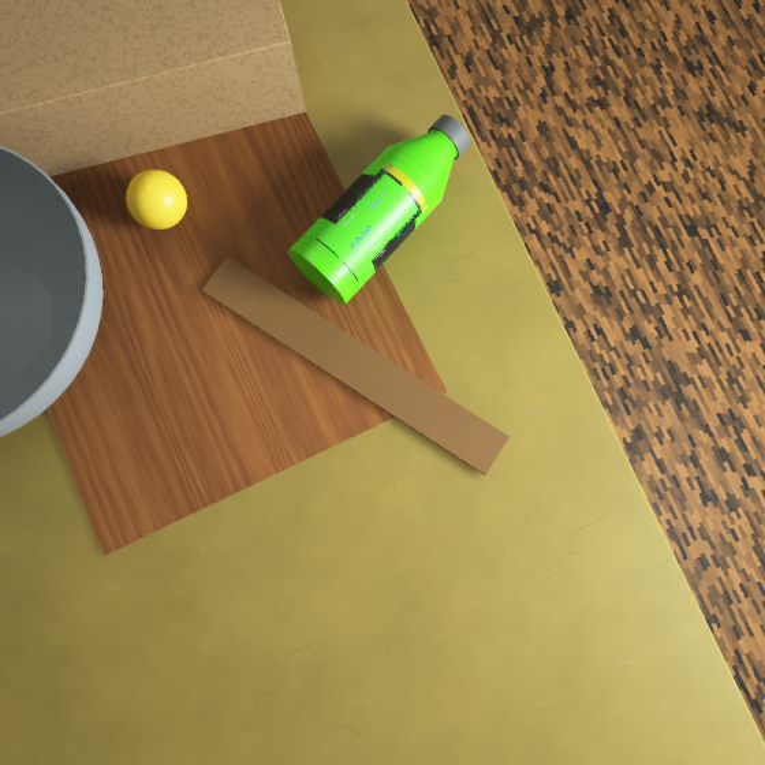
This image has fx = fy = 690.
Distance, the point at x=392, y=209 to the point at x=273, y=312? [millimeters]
115 millimetres
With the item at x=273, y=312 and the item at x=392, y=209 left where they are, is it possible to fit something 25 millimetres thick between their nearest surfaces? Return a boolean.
false
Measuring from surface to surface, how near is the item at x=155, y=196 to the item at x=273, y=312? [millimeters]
43 millimetres
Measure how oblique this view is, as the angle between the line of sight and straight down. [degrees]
11 degrees
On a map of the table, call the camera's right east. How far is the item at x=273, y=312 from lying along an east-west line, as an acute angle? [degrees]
33 degrees
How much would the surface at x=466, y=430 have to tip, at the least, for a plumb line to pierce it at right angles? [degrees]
0 degrees
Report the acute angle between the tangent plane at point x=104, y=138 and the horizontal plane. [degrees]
90 degrees
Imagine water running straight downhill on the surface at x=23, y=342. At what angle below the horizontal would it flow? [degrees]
0 degrees
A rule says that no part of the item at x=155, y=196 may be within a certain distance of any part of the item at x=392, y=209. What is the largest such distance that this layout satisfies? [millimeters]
88 millimetres
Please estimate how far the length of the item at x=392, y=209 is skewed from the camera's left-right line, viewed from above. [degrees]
48 degrees
